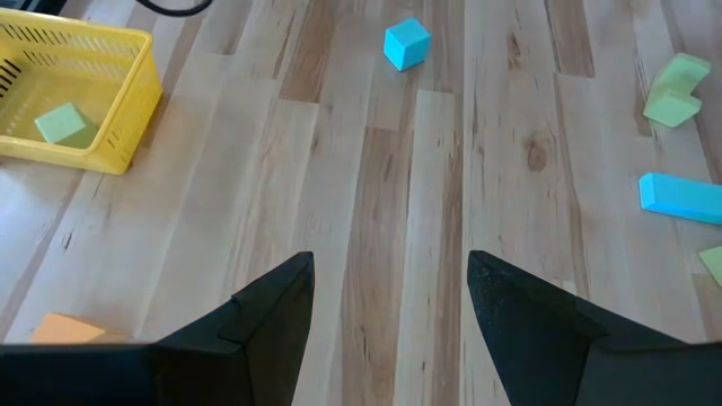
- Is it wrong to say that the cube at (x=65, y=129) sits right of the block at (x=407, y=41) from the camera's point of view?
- yes
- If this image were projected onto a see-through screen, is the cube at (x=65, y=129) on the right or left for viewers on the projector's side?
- left
